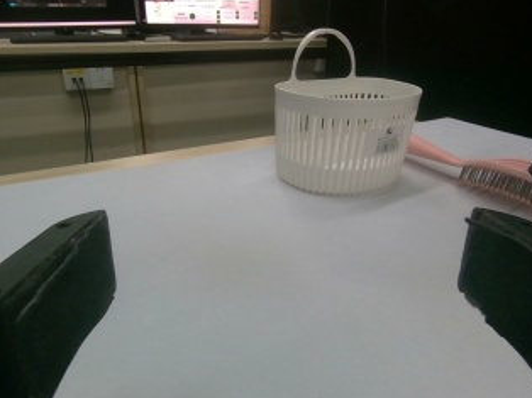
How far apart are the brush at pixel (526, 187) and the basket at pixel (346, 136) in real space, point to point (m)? 0.183 meters
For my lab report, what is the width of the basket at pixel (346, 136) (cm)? 14.0 centimeters
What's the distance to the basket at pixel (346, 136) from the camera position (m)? 0.346 meters
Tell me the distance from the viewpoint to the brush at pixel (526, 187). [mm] 354 millimeters
